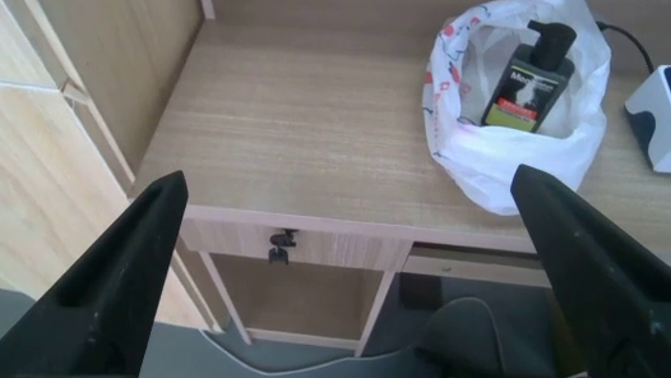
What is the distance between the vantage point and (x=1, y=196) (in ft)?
1.828

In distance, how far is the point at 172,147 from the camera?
19.03 inches

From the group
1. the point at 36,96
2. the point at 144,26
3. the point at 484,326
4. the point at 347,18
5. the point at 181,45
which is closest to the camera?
the point at 36,96

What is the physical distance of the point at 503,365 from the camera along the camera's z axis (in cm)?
105.5

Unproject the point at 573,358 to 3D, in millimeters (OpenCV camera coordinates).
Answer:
(568, 405, 1025)

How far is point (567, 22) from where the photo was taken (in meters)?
0.576

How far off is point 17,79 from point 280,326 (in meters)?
0.745

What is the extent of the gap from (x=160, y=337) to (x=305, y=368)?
385 millimetres

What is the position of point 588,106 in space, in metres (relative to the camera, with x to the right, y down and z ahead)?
(0.297, -0.096, 0.514)

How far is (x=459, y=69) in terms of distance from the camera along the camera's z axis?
0.550 m

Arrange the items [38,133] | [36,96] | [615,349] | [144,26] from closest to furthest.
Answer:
[615,349]
[36,96]
[38,133]
[144,26]

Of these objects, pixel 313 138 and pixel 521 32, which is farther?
pixel 521 32

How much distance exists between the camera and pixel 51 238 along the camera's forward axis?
0.653 m

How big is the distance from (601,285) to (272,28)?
24.02 inches

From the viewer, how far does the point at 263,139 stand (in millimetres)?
499

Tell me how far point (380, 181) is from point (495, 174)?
0.389 feet

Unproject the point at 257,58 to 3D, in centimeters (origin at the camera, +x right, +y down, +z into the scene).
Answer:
(-10.8, -18.1, 58.4)

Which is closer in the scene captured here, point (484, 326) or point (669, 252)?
point (669, 252)

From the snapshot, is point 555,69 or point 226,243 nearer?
point 555,69

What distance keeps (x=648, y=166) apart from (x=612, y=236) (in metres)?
0.518

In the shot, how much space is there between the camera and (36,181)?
0.515 meters

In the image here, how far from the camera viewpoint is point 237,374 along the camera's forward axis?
39.58 inches

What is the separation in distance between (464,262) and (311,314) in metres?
0.542
